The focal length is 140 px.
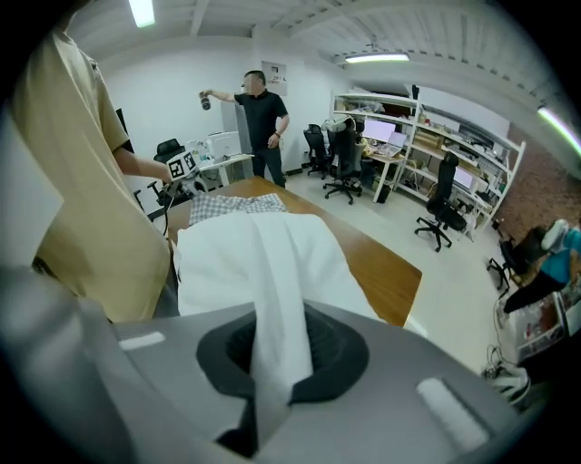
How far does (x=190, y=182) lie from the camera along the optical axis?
14.55 inches

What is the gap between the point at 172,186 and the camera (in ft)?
1.170

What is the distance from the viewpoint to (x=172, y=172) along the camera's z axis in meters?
0.336
